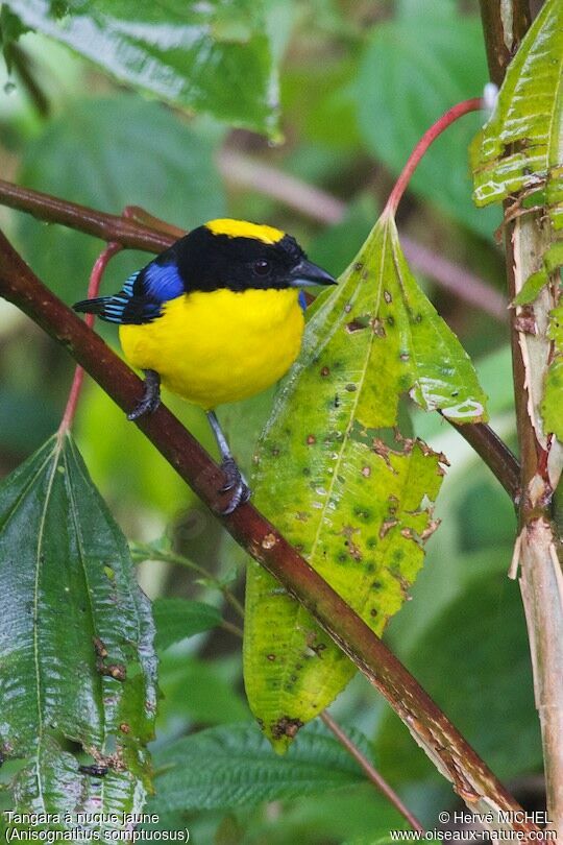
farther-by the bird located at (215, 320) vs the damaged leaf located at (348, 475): 0.10 m
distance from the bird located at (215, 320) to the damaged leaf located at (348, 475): 0.12 m
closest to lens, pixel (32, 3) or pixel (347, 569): pixel (347, 569)
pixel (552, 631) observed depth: 0.43 m
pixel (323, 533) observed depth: 0.47 m
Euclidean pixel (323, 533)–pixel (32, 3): 0.21 m
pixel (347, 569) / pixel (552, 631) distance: 0.06 m
